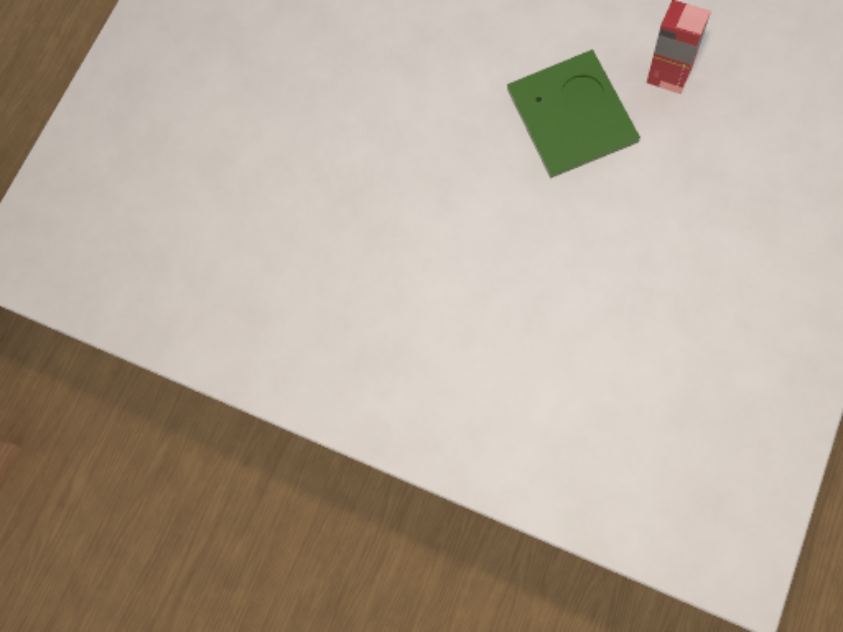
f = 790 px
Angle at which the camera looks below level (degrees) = 72
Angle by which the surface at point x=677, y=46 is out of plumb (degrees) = 0
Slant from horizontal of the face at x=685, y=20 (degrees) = 1
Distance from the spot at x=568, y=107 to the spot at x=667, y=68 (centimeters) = 12.0
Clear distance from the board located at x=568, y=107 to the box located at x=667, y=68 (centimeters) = 4.2
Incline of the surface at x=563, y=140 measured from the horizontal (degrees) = 0
